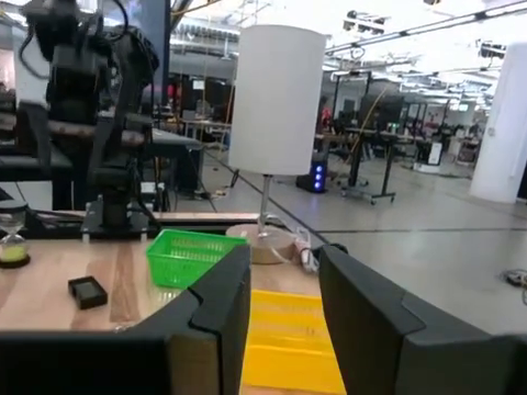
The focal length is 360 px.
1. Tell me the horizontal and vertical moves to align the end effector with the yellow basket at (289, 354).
2.6 centimeters to the right / 20.9 centimeters down
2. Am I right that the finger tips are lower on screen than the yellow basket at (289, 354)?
no
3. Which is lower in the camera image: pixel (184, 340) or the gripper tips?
pixel (184, 340)
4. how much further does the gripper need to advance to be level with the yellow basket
17.8 centimeters
